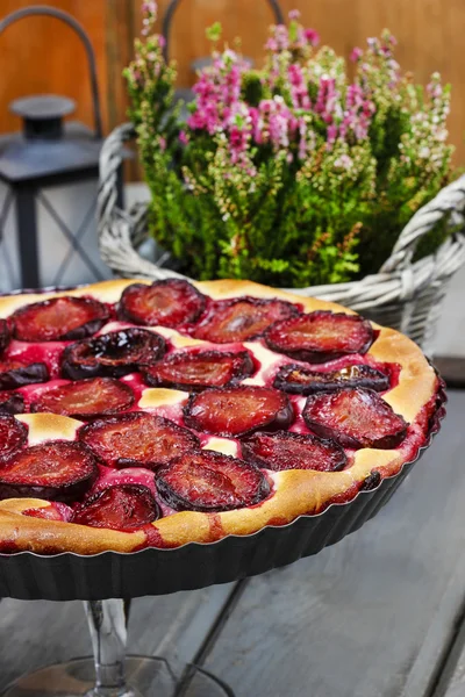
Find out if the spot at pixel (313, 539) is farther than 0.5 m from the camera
yes
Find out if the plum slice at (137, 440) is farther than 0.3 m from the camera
yes
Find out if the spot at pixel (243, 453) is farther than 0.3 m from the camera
yes
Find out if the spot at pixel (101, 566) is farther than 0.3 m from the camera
yes
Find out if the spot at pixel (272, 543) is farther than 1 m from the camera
no
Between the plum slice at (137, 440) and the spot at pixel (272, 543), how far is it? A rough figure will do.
Somewhere around 8 cm.
